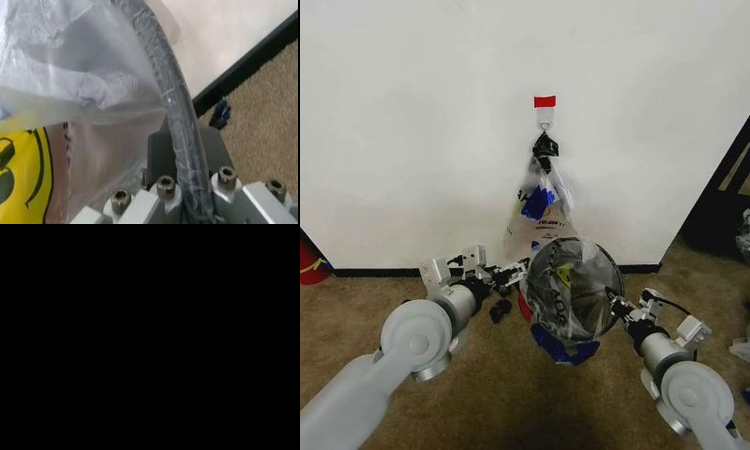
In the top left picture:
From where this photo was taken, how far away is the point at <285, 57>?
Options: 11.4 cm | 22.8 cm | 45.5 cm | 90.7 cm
45.5 cm

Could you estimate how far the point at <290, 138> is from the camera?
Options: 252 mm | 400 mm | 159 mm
400 mm

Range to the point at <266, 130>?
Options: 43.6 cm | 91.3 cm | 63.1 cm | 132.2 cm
43.6 cm

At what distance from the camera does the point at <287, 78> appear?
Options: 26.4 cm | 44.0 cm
44.0 cm

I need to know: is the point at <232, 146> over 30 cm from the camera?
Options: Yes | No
Yes

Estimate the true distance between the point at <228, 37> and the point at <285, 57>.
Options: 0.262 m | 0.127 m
0.127 m

